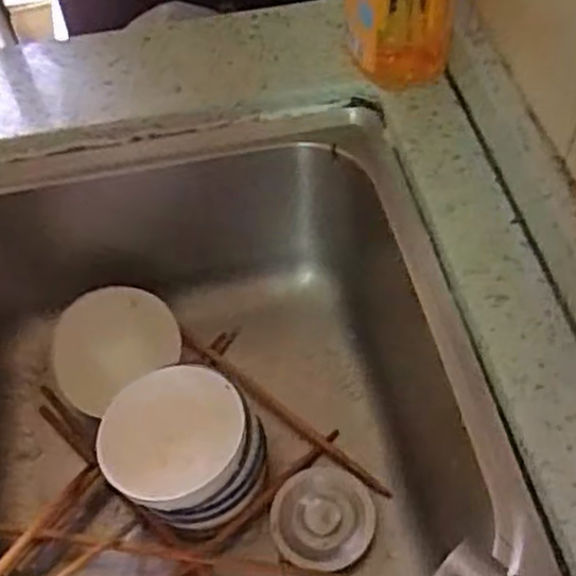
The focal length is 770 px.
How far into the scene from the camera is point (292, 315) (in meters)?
0.739

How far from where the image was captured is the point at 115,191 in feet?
2.274

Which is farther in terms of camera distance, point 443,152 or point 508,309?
point 443,152

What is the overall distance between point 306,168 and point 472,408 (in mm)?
255

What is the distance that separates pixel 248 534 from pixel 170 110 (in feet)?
1.142

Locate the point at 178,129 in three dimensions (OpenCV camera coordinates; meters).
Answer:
(-0.087, -0.126, 0.615)

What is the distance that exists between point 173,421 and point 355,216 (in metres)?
0.252

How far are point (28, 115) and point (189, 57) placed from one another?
13.9cm

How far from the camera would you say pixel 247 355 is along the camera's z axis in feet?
2.426

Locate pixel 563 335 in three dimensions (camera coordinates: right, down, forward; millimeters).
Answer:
(174, 30, 481)

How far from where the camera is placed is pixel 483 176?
0.562 m

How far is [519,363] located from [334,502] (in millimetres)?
229

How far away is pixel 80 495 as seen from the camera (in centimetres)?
62.4

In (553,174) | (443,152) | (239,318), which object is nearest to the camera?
(553,174)

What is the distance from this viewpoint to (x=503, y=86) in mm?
548

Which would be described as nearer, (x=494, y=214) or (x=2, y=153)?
(x=494, y=214)

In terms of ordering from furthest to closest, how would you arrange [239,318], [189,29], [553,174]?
[239,318]
[189,29]
[553,174]

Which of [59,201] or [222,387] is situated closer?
[222,387]

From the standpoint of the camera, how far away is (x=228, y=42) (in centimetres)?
65.5

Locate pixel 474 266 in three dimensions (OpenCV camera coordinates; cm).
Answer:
(12.6, -1.4, 51.7)

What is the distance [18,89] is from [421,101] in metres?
0.328

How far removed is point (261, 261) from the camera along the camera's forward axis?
0.765 m

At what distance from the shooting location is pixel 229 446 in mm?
602
